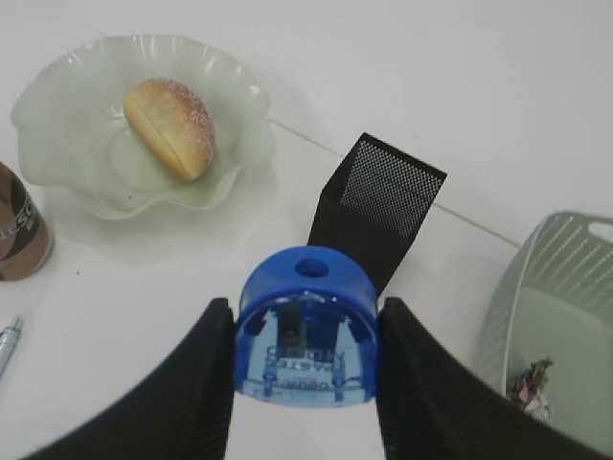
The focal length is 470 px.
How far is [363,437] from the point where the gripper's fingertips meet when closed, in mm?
262

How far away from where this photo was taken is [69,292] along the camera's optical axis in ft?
1.220

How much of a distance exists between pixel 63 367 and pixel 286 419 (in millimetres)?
165

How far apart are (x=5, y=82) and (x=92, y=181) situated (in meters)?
0.174

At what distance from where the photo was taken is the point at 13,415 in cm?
31.9

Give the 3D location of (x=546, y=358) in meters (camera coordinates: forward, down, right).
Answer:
(0.391, 0.120, 0.196)

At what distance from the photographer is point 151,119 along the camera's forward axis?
1.363 ft

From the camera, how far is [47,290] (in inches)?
14.57

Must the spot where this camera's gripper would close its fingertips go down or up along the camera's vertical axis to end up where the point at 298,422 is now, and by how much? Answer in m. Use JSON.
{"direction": "down", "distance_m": 0.125}

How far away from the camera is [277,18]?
24.26 inches

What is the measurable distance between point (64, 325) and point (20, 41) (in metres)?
0.357

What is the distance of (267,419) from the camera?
1.114 ft

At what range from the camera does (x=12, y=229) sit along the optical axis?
0.332m

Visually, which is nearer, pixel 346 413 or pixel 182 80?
pixel 346 413

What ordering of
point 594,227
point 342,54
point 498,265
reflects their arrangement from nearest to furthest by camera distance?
point 594,227, point 498,265, point 342,54

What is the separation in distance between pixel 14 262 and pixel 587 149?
23.01 inches

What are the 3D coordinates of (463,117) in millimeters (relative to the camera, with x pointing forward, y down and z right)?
(554, -113, 181)

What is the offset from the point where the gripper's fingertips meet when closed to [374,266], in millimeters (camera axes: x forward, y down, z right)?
(236, 15, 51)

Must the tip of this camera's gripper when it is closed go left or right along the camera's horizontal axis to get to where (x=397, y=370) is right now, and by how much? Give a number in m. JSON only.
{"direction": "right", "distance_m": 0.018}

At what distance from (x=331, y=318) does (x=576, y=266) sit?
1.208 feet

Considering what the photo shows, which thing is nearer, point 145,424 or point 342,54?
point 145,424

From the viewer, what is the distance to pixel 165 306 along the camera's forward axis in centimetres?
37.6

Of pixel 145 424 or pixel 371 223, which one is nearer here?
pixel 145 424

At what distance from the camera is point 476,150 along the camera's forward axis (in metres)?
0.525

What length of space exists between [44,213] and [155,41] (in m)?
0.201

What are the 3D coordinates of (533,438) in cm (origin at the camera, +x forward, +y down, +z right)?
(6.3, 3.0, 3.0)

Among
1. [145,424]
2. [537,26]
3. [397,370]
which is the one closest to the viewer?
[145,424]
